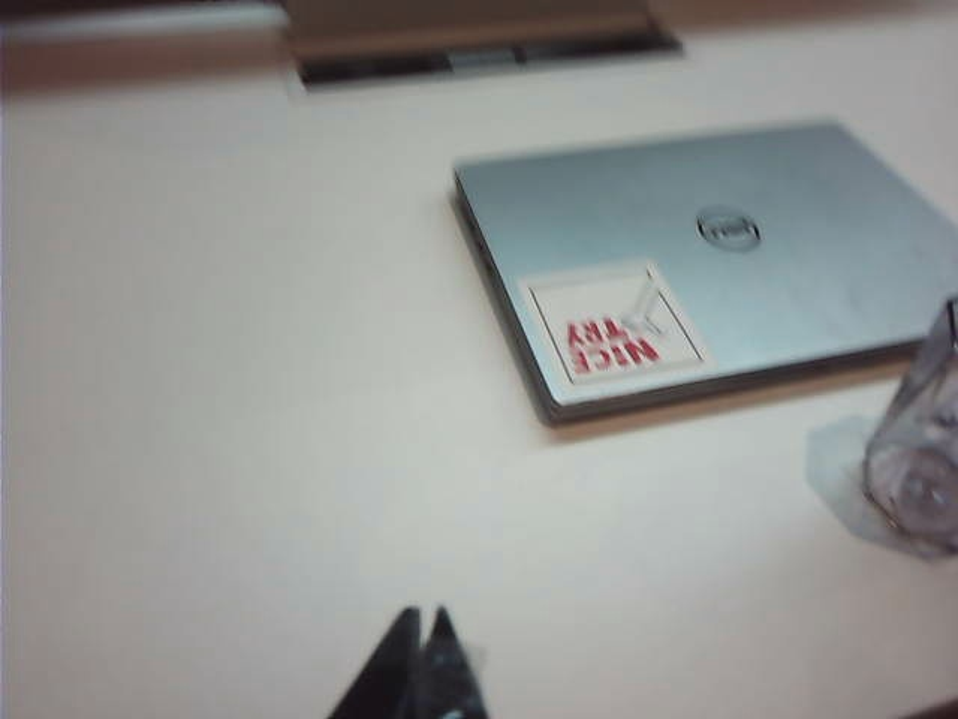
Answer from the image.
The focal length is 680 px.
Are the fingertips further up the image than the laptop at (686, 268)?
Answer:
no
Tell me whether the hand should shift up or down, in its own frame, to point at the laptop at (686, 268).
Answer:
down
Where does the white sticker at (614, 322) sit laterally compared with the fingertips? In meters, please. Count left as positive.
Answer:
-0.077
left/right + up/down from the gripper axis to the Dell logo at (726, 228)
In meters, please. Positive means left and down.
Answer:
[-0.162, 0.063]
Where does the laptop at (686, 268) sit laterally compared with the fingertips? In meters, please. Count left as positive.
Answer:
-0.127
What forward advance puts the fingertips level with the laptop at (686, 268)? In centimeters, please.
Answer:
33.6
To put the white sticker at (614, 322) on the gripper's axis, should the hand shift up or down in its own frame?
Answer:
down
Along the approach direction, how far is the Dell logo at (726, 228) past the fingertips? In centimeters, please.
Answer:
37.7
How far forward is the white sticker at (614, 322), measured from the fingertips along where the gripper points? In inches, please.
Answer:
11.3
